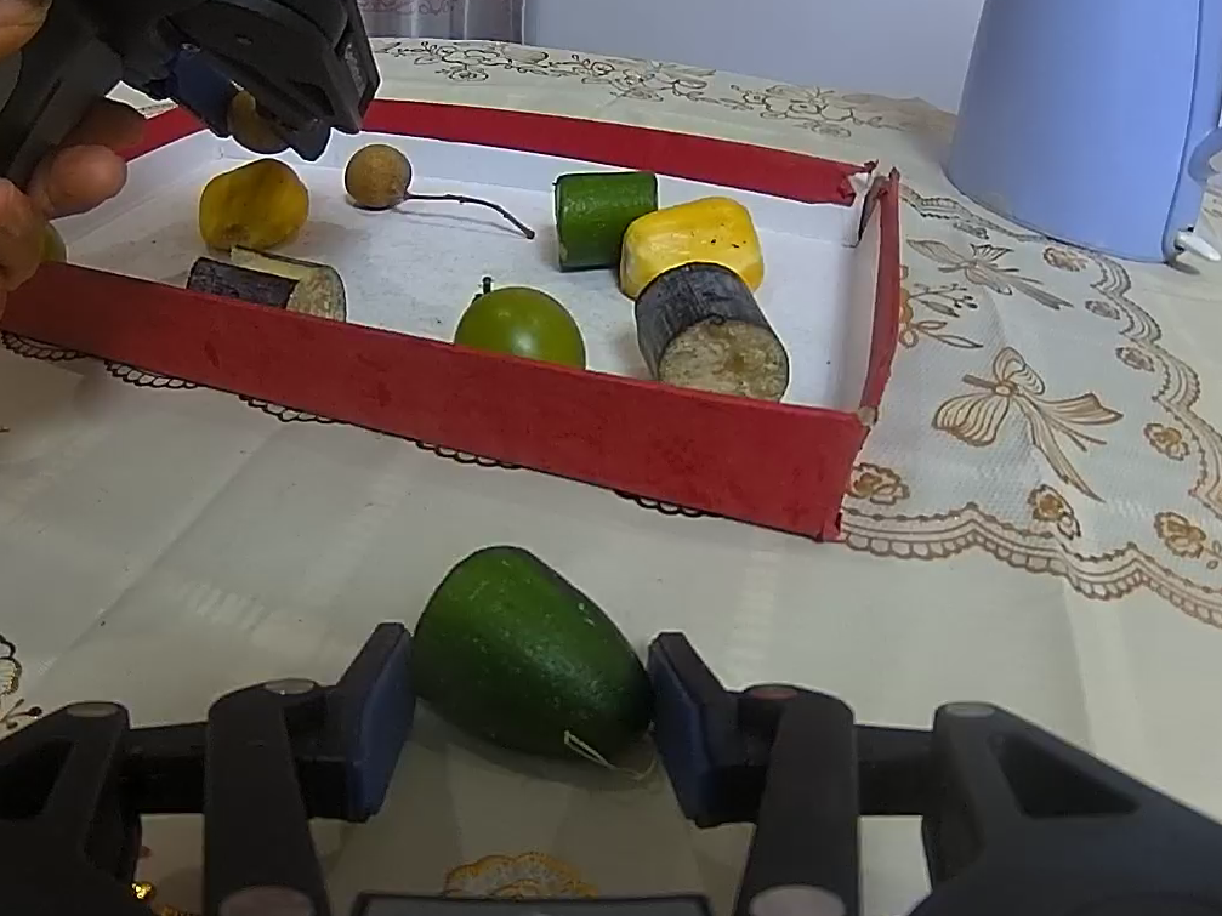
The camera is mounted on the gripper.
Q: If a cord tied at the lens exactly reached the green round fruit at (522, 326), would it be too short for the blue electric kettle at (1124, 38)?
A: yes
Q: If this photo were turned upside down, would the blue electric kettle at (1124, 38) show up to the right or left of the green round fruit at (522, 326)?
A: left
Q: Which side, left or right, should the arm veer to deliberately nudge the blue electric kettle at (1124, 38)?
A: right
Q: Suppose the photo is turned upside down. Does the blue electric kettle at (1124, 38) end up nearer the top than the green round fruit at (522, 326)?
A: no
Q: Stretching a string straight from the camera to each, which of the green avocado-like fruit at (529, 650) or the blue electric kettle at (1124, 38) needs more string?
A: the blue electric kettle
